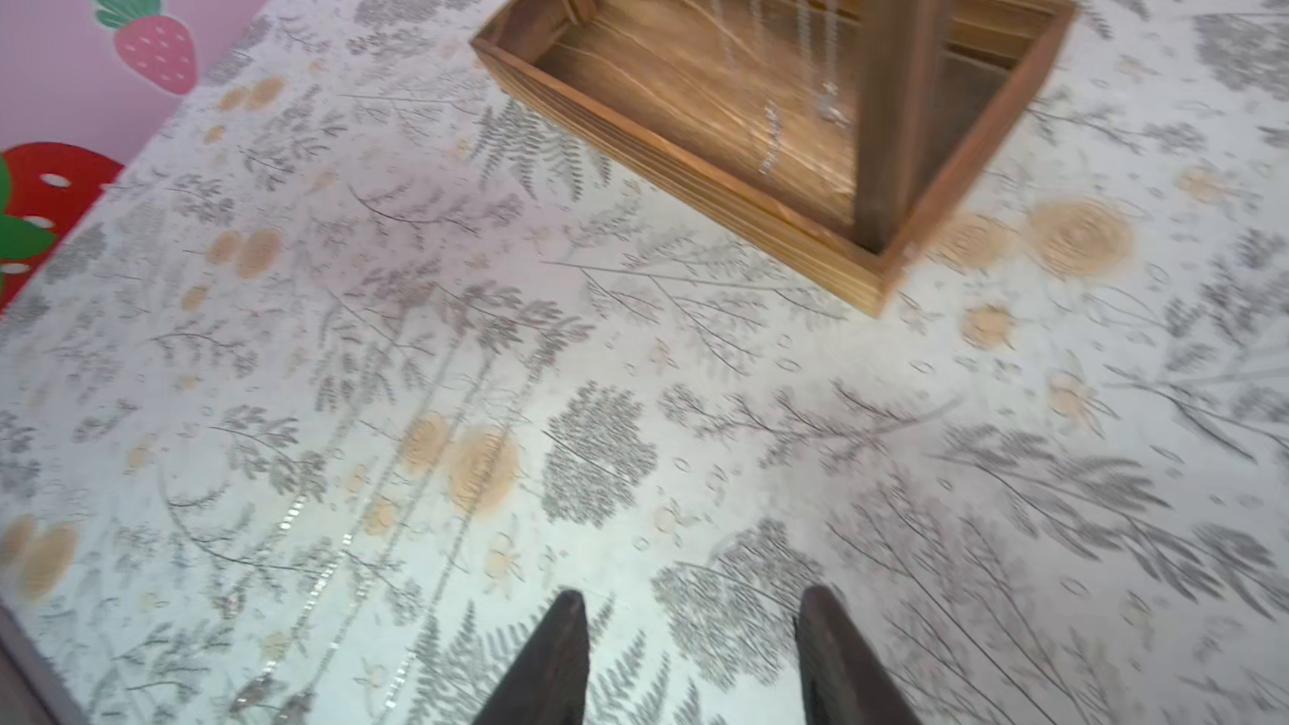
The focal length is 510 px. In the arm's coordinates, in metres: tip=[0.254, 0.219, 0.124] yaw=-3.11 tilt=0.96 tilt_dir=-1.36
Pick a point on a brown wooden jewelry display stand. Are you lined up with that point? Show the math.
Brown wooden jewelry display stand: at (701, 34)
Going straight down, the gripper lands at: (765, 619)
Gap right in the picture ≈ -0.020 m
Gap up in the picture ≈ 0.314 m
Picture right, in the arm's axes = (cos(yaw), sin(yaw)) = (cos(-3.11), sin(-3.11)) = (-1.000, -0.032)
Picture up, in the arm's axes = (-sin(yaw), cos(yaw)) = (0.032, -1.000)
Move = gap right × picture right + gap up × picture up = -0.020 × (-1.000, -0.032) + 0.314 × (0.032, -1.000) = (0.030, -0.313) m
New position = tip + move = (0.254, 0.219) + (0.030, -0.313) = (0.284, -0.094) m
Length of the move = √(0.030² + (-0.313)²) = 0.314 m
Lined up (within 0.02 m)? 0.314 ≥ 0.02, so no
